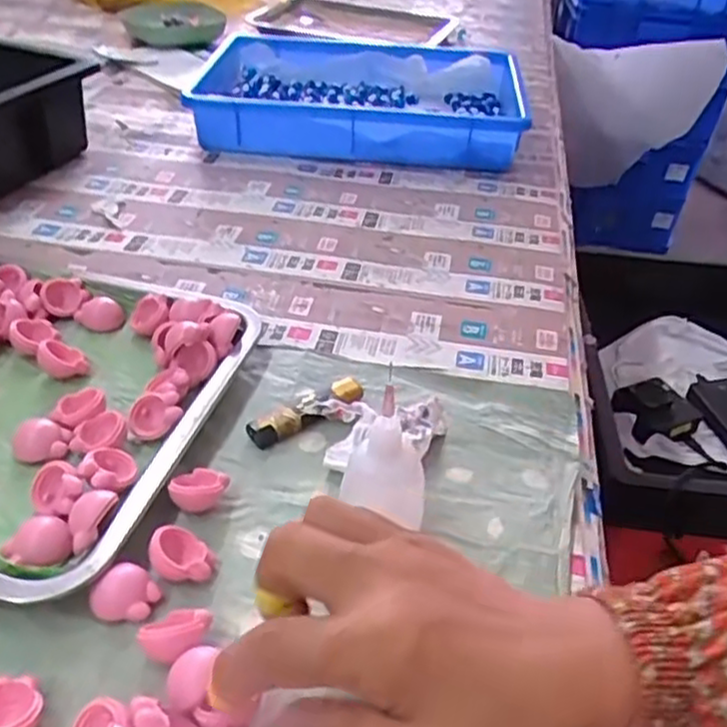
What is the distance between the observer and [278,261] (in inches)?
23.51

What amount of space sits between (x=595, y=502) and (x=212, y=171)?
20.08 inches

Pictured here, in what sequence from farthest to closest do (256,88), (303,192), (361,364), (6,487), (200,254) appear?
1. (256,88)
2. (303,192)
3. (200,254)
4. (361,364)
5. (6,487)

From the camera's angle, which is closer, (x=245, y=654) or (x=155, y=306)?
(x=245, y=654)

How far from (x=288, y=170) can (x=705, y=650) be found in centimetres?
59.8

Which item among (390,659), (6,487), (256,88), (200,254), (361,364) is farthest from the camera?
(256,88)

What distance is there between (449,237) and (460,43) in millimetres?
599

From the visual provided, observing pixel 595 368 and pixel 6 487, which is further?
pixel 595 368

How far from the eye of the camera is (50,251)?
59.1 cm

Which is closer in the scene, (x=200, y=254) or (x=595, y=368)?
(x=200, y=254)

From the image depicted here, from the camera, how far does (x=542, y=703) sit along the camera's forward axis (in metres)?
0.26

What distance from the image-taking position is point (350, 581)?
27.6cm

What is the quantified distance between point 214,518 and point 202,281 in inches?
9.24

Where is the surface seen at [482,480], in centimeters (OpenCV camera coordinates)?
(7.1, 7.0, 42.5)

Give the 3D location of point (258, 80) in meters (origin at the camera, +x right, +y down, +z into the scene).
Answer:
(-0.133, -0.357, 0.898)

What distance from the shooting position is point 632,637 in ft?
0.91

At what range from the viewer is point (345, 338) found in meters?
0.53

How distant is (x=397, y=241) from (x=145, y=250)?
219 mm

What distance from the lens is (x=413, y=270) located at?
60.0 centimetres

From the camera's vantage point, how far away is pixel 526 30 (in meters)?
1.10

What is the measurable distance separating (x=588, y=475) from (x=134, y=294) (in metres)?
0.34

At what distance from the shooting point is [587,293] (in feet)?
3.31

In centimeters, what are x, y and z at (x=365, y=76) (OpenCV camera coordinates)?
(0.3, -35.5, 88.1)
